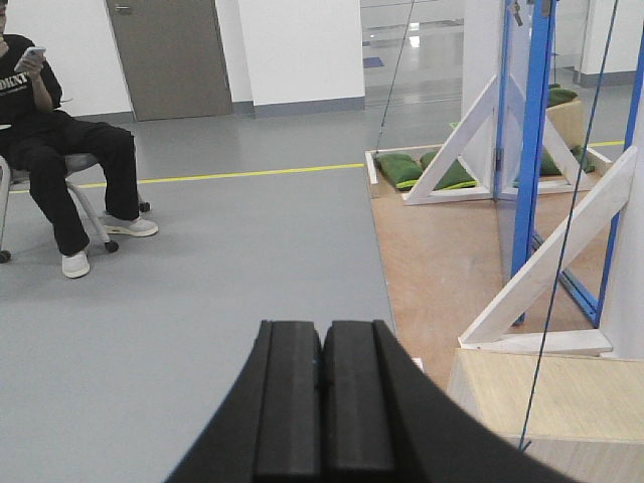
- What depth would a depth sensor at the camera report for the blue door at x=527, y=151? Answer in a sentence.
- From the lens, the blue door at x=527, y=151 is about 1.30 metres away.
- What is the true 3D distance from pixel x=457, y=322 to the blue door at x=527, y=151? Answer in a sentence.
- The direct distance between pixel x=457, y=322 and the blue door at x=527, y=151 works out to 0.59 metres.
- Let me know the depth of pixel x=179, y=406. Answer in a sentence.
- The distance between the lens and pixel x=179, y=406 is 1.41 metres.
